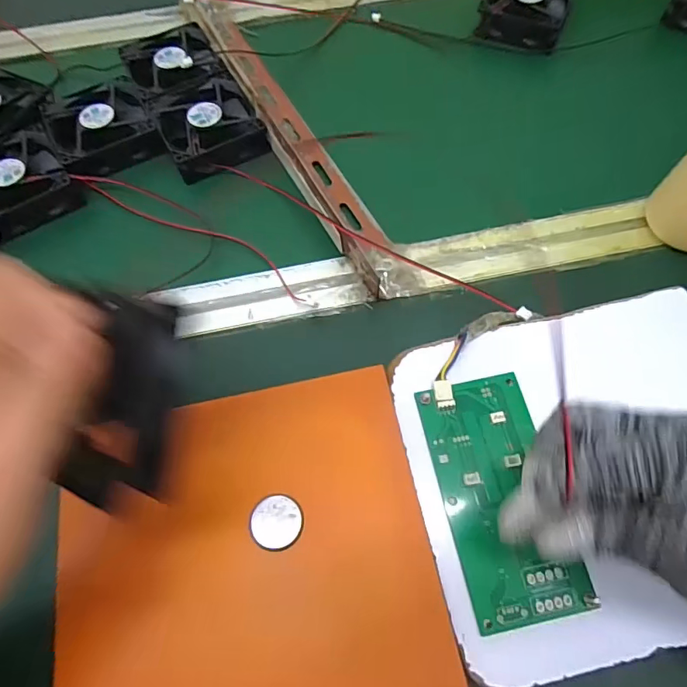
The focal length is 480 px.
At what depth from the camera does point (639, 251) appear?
0.354m

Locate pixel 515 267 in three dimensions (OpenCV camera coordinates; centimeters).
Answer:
(12.8, -5.7, 35.6)

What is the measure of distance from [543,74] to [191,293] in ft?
1.460

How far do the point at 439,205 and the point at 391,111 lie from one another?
0.121 meters

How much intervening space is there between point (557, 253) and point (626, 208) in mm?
72

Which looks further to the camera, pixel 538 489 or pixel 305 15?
pixel 305 15

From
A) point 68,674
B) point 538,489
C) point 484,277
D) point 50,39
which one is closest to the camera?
point 538,489

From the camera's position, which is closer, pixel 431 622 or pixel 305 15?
pixel 431 622

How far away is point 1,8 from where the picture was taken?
0.670 meters

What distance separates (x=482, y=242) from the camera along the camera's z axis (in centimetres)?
36.6

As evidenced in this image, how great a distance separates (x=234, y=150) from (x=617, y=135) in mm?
424

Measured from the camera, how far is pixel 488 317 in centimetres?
31.8

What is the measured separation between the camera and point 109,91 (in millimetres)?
425

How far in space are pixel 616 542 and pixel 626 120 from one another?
50.7 cm

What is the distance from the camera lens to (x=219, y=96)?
0.416m

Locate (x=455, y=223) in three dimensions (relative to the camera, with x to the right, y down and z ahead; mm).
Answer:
(139, -148, 595)

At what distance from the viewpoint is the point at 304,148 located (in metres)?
0.412

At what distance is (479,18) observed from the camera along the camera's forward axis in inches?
18.56

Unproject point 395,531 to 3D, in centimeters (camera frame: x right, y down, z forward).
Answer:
(3.0, 10.7, 27.0)

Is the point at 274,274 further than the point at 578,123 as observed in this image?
No

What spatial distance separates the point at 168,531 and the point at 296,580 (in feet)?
0.242

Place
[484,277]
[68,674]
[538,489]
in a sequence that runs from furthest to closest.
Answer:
[484,277]
[68,674]
[538,489]

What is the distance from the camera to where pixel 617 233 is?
1.196 feet
